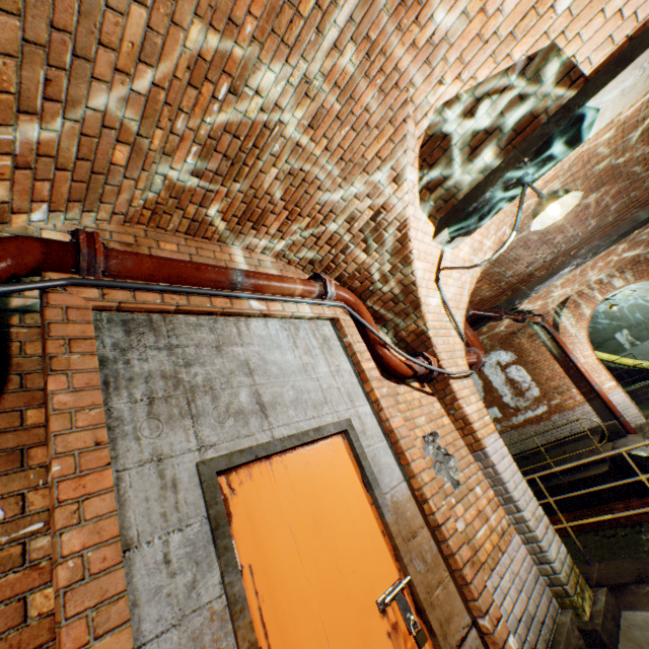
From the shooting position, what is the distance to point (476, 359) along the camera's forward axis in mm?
4852

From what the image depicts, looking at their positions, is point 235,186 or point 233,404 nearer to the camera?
point 233,404

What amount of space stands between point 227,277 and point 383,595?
2378mm

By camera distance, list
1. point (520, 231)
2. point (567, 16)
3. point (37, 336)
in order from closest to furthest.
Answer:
point (37, 336)
point (567, 16)
point (520, 231)

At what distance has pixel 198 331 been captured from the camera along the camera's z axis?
7.28 ft

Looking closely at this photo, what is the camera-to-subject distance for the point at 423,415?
348cm

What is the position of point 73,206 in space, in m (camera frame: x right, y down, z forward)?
(-1.61, -0.76, 2.09)

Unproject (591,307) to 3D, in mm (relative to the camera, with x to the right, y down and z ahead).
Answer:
(8492, -532, 10312)

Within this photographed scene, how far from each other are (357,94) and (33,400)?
2668 millimetres

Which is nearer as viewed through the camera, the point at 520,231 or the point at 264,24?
the point at 264,24

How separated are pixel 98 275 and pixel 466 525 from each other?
3.48 m

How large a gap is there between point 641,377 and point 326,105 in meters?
22.1

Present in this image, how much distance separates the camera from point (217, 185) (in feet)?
8.20

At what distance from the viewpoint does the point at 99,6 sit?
140cm

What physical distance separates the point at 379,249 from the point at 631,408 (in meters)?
11.1

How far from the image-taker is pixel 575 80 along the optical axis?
8.57 feet

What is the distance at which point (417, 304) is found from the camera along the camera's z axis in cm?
366

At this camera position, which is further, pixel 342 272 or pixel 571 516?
pixel 571 516

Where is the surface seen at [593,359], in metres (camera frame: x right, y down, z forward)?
(8.52, 1.11, 10.27)

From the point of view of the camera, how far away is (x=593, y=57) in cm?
250

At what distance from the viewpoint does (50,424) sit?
55.6 inches

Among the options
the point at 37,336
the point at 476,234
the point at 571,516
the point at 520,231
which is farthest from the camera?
the point at 571,516

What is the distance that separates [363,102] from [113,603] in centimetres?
308
